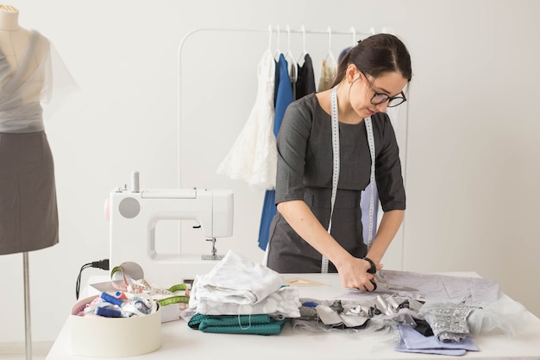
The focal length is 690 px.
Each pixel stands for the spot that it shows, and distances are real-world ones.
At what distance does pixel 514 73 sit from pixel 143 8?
2173 mm

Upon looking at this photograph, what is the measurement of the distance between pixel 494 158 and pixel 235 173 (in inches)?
65.5

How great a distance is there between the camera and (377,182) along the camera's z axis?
8.42 ft

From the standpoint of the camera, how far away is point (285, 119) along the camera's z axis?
7.84 feet

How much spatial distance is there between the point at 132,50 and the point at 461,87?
1.90 m

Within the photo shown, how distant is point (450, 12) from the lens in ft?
13.0

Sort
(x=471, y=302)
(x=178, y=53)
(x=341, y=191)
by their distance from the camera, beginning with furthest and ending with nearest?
(x=178, y=53), (x=341, y=191), (x=471, y=302)

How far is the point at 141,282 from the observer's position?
2.05 m

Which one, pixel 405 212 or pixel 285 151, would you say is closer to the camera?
pixel 285 151

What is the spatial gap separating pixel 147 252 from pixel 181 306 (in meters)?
0.40

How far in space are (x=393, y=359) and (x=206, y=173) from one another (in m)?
2.41

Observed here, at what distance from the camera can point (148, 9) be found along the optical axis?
12.4ft

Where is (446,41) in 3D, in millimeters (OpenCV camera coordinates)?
(1019, -802, 3982)

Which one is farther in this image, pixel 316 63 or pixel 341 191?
pixel 316 63

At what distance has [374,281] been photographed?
214 cm

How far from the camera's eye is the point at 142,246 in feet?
7.47

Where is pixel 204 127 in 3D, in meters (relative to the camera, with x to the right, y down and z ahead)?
(-0.37, -0.30, 3.88)

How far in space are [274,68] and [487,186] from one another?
1.58 m

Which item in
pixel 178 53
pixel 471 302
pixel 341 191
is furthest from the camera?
pixel 178 53

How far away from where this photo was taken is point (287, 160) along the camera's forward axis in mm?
2301

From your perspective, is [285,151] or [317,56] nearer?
[285,151]

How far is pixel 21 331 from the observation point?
394 cm

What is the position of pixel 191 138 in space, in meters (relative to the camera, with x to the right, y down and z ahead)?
(-0.44, -0.23, 3.88)
